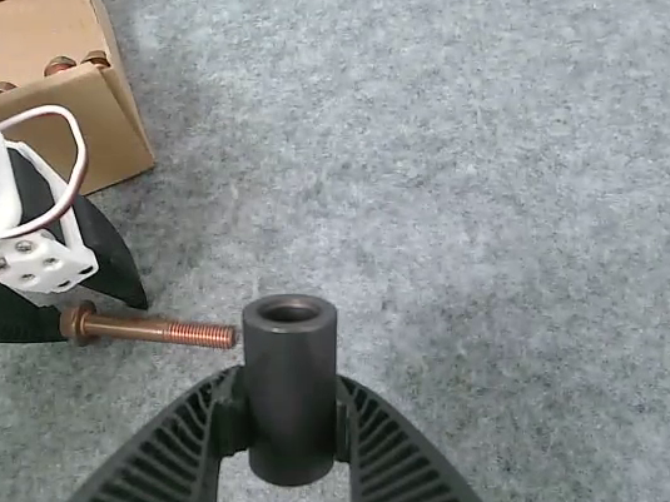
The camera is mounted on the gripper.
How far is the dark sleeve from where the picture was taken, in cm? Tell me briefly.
About 11.6 centimetres.
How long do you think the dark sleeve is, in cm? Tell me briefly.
4.3 centimetres end to end.
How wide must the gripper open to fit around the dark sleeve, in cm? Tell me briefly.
Maybe 2.0 centimetres.
